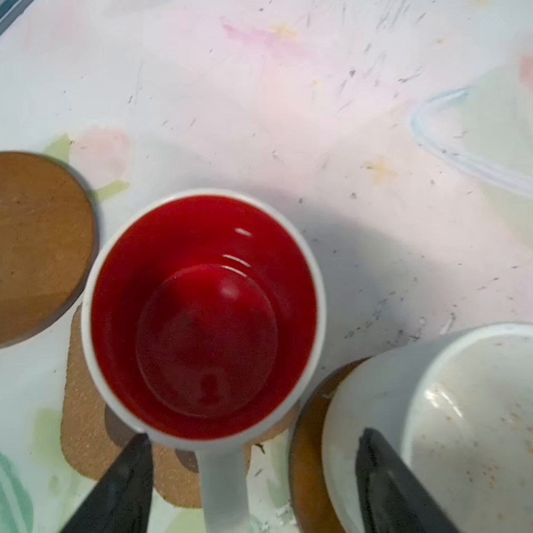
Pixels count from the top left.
Sideways move to line up with the speckled cream mug at (519, 428), please. Give it in inches. Round it. -> 5 to the right
What is the remaining forward travel for the fingers to reach the speckled cream mug at (519, 428) in inches? Round it. -> 2
